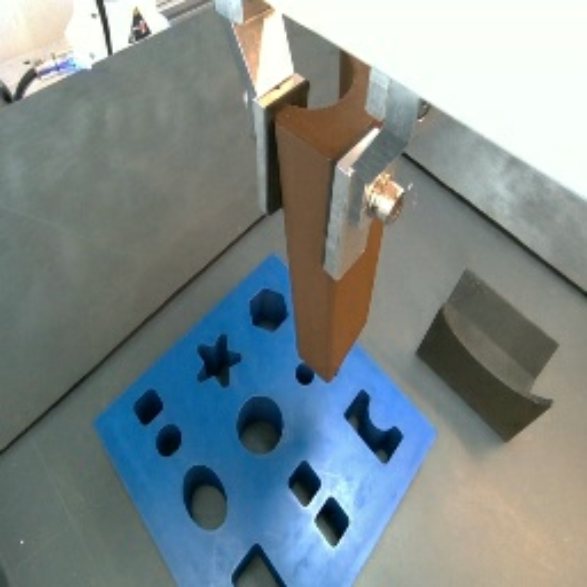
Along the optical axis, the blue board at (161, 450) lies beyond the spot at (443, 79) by 26.1 cm.
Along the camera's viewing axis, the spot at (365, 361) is 37.0 cm out.
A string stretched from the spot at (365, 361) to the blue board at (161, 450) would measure 20.9 cm.
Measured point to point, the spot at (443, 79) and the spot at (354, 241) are 6.9 cm apart.
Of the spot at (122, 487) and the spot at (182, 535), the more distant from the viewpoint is the spot at (122, 487).
